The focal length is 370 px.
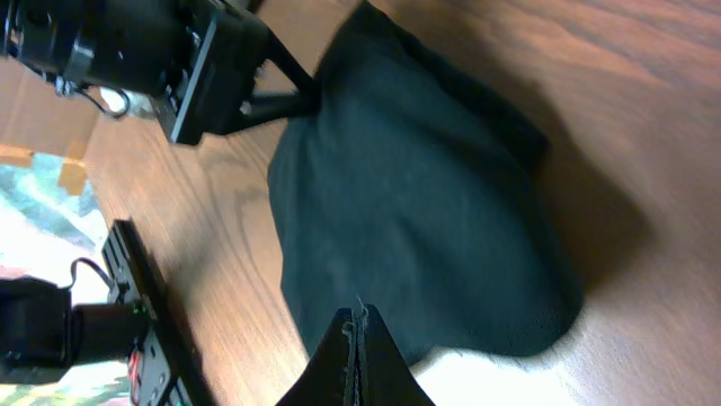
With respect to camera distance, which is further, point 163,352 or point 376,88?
point 163,352

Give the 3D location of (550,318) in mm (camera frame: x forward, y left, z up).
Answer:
(155, -82, -50)

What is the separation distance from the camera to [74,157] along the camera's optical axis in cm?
79.1

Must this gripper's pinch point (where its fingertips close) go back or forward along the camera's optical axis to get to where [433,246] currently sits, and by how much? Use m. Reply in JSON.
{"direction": "forward", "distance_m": 0.090}

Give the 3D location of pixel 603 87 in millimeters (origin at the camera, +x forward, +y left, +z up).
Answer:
(188, -128, 59)

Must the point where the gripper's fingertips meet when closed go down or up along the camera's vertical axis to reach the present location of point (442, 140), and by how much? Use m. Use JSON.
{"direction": "up", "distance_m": 0.066}

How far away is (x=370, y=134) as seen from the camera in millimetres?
217

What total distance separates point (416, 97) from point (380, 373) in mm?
174

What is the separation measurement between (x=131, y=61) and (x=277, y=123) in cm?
19.3

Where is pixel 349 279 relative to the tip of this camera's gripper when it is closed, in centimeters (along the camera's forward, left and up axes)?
(12.9, 0.4, -1.3)

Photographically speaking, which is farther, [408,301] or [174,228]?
[174,228]

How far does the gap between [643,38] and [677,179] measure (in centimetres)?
7.3

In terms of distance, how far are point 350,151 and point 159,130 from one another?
437mm

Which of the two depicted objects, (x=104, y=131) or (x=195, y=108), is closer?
(x=195, y=108)

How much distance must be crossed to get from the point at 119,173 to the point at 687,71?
715 mm

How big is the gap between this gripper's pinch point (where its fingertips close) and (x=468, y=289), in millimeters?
93

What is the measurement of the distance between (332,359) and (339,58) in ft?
0.743

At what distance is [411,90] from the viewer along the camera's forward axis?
21.2 cm

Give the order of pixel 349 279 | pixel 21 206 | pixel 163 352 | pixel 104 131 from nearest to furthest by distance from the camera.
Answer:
pixel 349 279 < pixel 163 352 < pixel 104 131 < pixel 21 206

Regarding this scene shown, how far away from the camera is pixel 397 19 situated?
0.285 meters

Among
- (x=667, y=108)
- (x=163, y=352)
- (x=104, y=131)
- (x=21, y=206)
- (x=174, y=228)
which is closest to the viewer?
(x=667, y=108)

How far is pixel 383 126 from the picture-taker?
21.0cm

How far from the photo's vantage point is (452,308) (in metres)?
0.176

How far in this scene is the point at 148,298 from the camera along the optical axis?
1.411ft

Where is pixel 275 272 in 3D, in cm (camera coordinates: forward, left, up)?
(32.2, 7.2, -6.3)

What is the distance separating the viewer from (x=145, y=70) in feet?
0.569

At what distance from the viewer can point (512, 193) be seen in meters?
0.170
